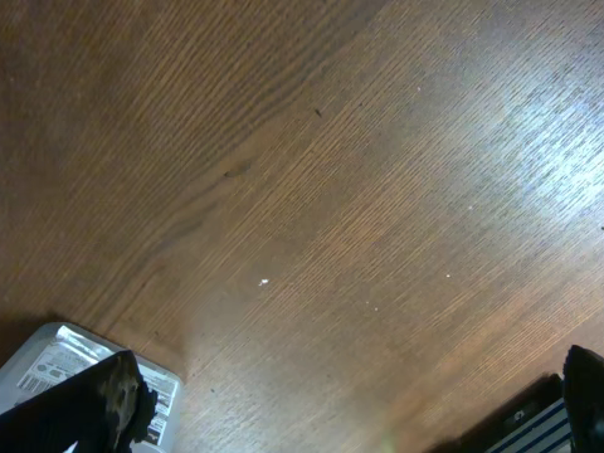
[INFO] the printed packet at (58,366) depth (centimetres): 25.6
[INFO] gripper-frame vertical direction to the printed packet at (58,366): down
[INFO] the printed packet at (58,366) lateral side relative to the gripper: left
